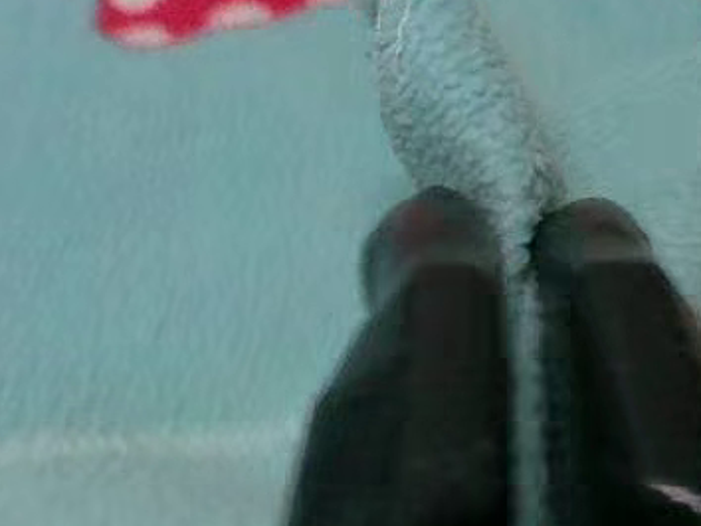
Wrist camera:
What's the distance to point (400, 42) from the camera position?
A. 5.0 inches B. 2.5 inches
A.
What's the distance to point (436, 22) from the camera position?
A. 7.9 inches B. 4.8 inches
B.
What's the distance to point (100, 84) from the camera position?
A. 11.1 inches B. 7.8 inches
B.
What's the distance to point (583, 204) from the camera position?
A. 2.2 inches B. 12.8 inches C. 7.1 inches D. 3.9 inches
D.
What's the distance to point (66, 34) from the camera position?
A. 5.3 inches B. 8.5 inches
B.
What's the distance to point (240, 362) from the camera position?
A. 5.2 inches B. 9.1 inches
A.
